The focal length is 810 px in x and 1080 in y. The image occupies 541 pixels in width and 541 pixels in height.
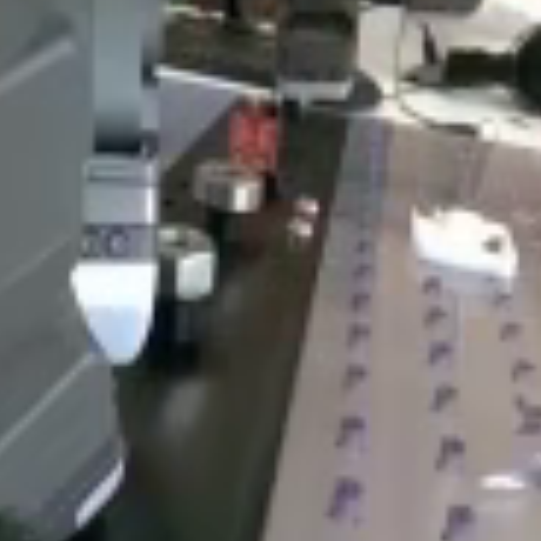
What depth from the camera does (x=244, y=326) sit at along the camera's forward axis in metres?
0.217

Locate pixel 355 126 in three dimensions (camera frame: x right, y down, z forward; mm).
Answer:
(51, -65, 486)

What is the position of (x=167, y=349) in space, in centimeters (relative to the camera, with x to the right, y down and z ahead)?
(-2.5, 1.5, 20.1)

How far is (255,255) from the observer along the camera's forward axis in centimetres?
26.2

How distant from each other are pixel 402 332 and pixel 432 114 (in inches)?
29.34

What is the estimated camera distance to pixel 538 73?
1.072 metres

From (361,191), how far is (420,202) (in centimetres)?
2.7

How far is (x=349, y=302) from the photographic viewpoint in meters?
0.263

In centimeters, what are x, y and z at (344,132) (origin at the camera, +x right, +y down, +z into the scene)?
(4.0, -5.6, 43.8)

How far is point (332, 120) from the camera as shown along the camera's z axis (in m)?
0.461

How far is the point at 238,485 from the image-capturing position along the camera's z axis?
157 mm

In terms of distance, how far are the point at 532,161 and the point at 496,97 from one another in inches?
27.42

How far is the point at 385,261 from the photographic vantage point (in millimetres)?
299

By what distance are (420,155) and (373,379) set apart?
0.245 meters

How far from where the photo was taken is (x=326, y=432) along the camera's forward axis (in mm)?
194

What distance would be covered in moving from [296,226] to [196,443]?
0.425 ft

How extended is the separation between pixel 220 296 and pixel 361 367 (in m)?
0.043

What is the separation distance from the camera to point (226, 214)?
27.3 centimetres
